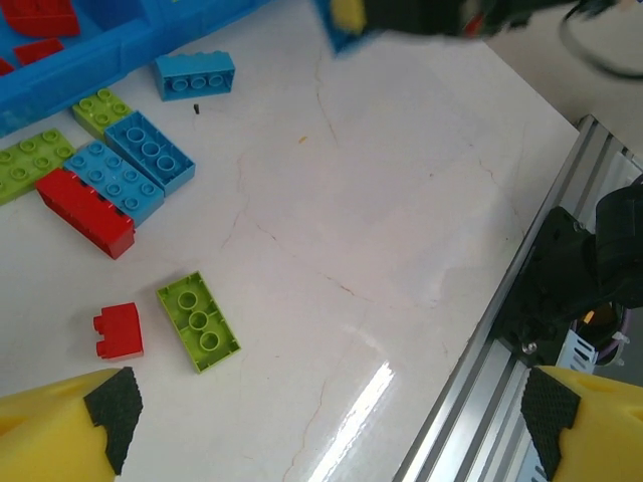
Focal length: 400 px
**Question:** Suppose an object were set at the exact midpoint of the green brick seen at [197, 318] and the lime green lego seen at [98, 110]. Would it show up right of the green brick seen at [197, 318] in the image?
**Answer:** No.

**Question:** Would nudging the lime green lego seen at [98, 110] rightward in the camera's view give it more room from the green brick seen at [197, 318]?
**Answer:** No.

